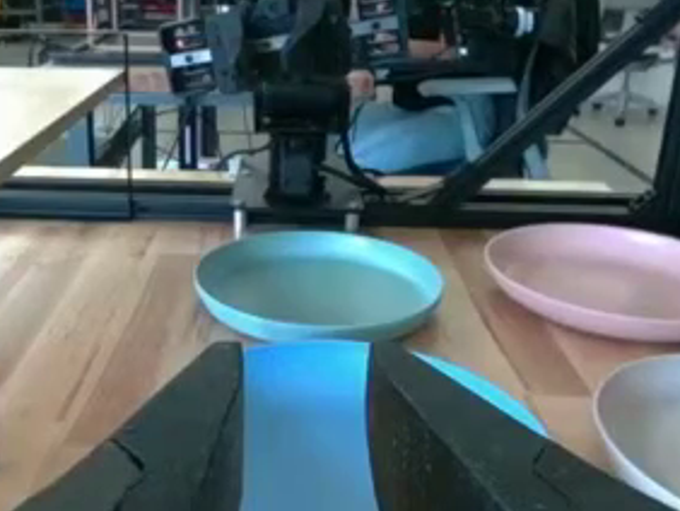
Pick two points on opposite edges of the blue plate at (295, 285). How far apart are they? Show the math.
Physical span ≈ 18.4 cm
Opposite edges: (196, 286), (442, 286)
Span in the image = 442 − 196 = 246 px
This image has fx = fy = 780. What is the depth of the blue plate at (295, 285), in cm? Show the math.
Distance = focal length × physical span / span in the image = 780 × 18.4 / 246 = 58.3 cm
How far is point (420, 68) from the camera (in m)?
2.09
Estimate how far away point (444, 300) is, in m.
0.60
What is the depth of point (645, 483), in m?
0.37
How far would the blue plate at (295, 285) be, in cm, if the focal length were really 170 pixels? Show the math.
Distance = focal length × physical span / span in the image = 170 × 18.4 / 246 = 12.7 cm
